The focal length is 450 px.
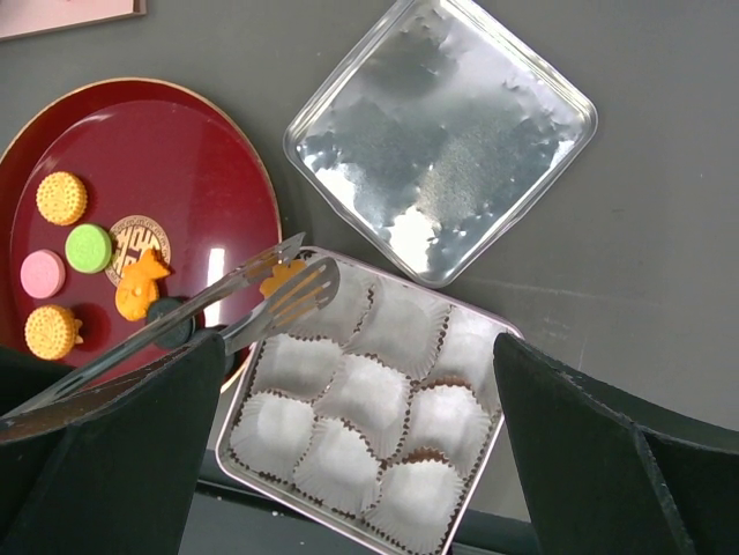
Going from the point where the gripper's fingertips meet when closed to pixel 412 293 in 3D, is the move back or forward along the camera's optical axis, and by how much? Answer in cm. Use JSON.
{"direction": "forward", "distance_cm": 19.7}

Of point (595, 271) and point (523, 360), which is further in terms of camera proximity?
point (595, 271)

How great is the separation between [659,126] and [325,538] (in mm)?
417

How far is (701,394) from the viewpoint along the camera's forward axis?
324mm

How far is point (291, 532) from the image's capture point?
382mm

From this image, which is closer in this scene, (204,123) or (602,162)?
(602,162)

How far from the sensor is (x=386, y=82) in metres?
0.37

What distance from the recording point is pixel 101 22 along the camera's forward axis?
411mm

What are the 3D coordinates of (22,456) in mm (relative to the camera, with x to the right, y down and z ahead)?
(-47, 24, 61)

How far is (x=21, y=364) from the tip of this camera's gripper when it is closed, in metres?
0.17

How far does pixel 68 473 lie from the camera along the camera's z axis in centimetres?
7.0

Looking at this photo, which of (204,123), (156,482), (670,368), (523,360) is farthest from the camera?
(204,123)

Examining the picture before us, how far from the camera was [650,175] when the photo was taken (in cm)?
33.0

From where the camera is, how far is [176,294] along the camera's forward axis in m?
0.40

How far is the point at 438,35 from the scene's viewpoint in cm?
35.9

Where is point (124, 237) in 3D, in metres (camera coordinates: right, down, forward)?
(-0.225, -0.040, 0.411)

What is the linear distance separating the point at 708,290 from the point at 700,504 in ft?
1.09

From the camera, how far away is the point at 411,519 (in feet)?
1.12

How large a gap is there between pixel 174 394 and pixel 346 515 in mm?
276

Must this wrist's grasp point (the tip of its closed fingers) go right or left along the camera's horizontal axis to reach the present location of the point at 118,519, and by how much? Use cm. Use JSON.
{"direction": "left", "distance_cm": 4.4}

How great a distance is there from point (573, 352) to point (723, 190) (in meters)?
0.16

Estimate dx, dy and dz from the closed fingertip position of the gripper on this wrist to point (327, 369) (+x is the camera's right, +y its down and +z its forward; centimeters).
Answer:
(-3.0, 4.9, 20.9)

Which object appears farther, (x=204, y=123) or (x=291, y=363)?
(x=204, y=123)

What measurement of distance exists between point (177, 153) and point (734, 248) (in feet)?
1.48

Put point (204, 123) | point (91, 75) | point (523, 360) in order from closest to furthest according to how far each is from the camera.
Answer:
point (523, 360), point (204, 123), point (91, 75)

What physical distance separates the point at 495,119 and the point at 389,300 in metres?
0.16

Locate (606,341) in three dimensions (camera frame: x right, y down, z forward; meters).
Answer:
(0.178, 0.045, 0.336)
